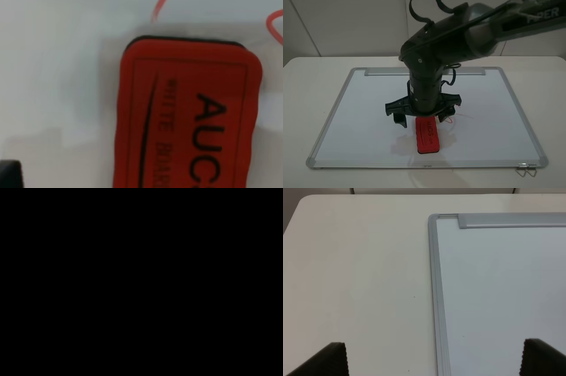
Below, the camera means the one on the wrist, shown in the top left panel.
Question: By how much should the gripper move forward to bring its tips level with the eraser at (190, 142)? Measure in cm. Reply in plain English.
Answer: Projected onto the approach axis, the distance from the fingertips to the eraser at (190, 142) comes to 3.9cm.

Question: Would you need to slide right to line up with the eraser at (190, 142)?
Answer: yes

